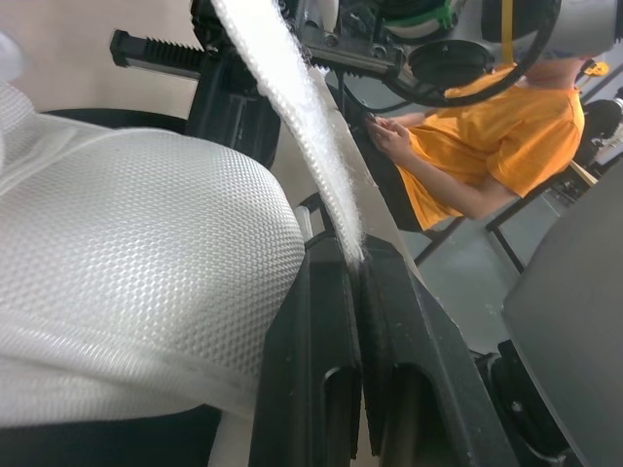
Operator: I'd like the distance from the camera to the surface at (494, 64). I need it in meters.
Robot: 0.295
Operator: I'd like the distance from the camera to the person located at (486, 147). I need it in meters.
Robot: 0.923
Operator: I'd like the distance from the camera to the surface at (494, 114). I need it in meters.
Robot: 0.929
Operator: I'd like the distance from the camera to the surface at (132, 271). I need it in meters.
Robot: 0.073
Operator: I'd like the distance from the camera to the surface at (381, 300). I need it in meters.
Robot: 0.065
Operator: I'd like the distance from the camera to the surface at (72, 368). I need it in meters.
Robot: 0.067
